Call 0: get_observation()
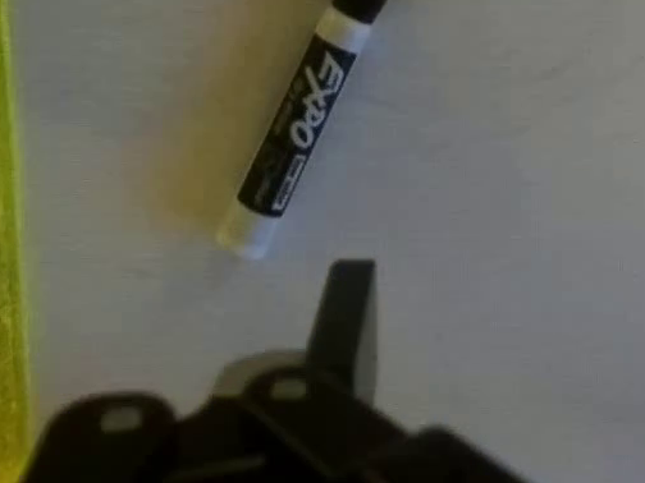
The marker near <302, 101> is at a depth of 32.0 centimetres.
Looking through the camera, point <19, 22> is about 31.5 centimetres away.
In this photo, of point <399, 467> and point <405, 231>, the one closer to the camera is point <399, 467>.
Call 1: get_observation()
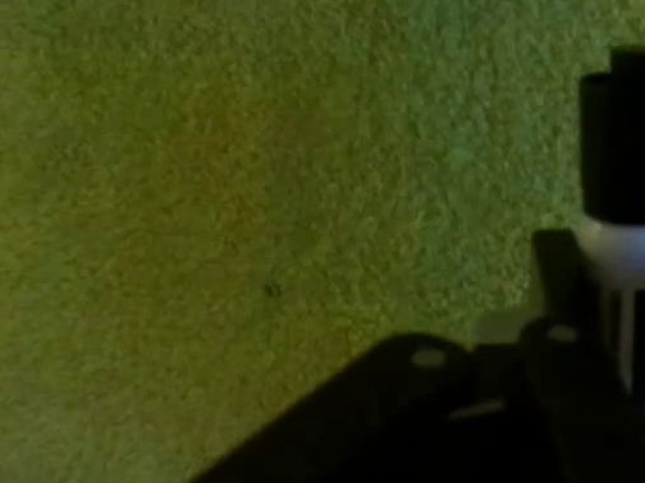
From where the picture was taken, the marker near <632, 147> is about 14.2 centimetres away.
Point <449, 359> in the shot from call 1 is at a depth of 12.0 centimetres.
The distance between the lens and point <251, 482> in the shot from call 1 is 10.1 centimetres.
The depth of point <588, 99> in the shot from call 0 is 33.4 centimetres.
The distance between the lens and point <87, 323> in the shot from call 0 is 36.9 centimetres.
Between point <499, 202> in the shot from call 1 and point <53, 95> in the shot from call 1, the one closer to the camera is point <499, 202> in the shot from call 1.
